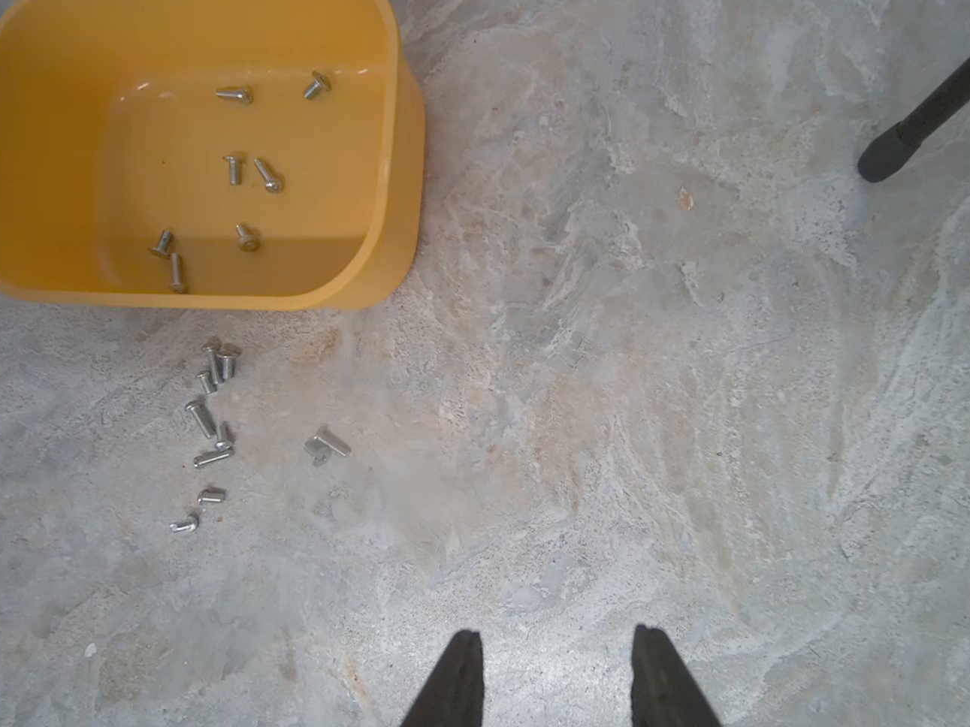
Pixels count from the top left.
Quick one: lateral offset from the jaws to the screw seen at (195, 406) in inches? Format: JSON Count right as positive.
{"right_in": -8.9}
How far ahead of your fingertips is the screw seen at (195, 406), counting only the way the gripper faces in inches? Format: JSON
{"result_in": 8.1}
